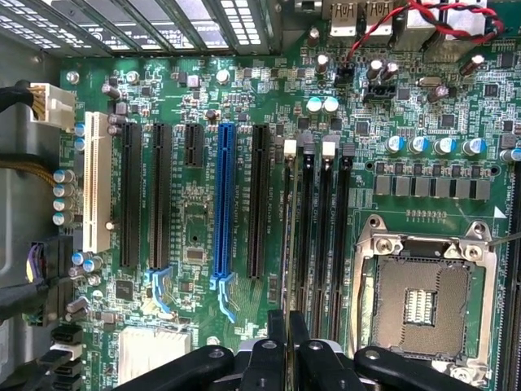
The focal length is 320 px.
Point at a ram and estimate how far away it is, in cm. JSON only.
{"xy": [286, 245], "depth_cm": 19.2}
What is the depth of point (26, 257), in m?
0.198
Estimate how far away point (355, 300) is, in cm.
18.9
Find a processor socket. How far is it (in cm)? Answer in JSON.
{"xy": [424, 300], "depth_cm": 18.3}
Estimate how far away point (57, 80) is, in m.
0.211
